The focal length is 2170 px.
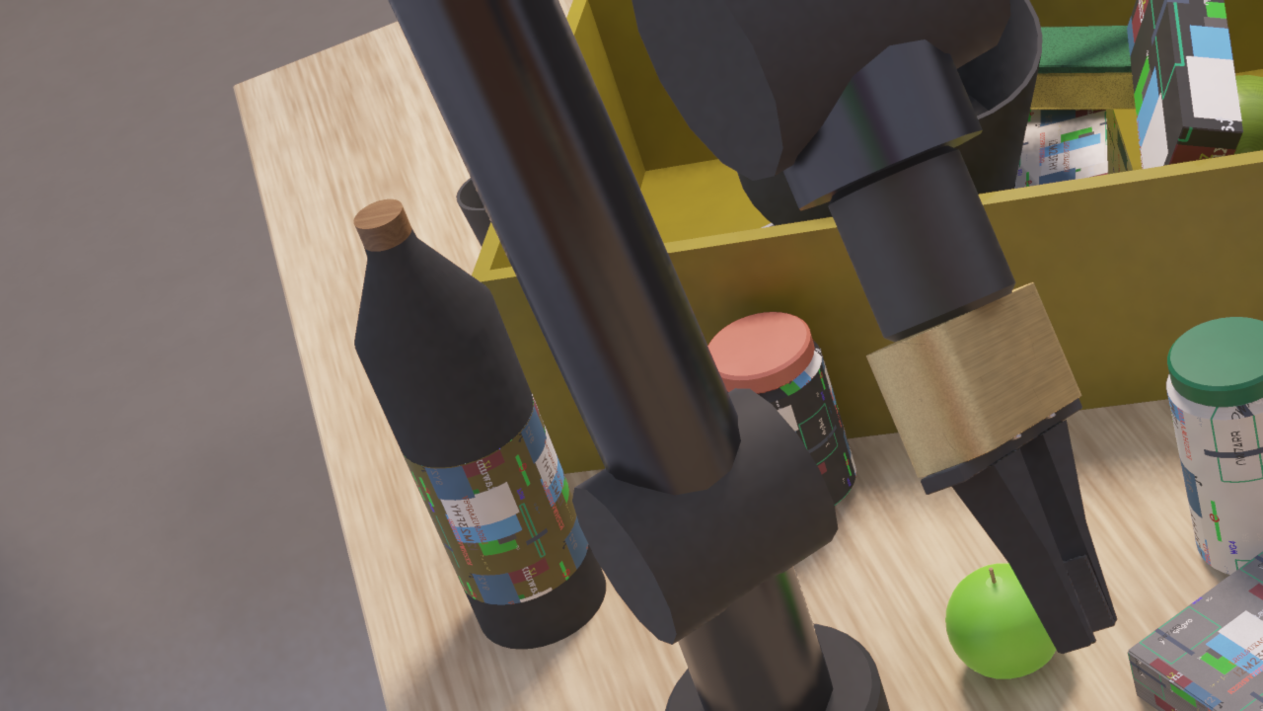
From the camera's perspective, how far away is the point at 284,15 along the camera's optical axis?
3.892m

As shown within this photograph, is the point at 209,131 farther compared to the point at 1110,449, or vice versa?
the point at 209,131

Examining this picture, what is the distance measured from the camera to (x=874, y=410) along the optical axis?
1.451 m

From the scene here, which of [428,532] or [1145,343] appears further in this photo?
[428,532]

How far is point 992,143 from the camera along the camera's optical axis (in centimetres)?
139.0

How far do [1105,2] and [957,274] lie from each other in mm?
944

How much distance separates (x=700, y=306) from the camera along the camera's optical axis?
4.664ft

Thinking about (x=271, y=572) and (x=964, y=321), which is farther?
(x=271, y=572)

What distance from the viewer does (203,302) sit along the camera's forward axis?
3143mm

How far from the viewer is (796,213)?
143.6 cm

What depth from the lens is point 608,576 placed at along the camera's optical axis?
1195 mm

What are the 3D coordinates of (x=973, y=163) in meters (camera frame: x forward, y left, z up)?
(1.392, -0.219, 0.123)

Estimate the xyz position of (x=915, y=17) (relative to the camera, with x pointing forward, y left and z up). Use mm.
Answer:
(782, -102, 122)

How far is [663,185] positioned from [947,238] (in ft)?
3.353

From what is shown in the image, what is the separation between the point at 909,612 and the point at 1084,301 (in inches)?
9.03

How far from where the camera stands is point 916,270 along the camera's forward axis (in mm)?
791

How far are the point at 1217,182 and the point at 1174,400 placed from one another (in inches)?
6.56
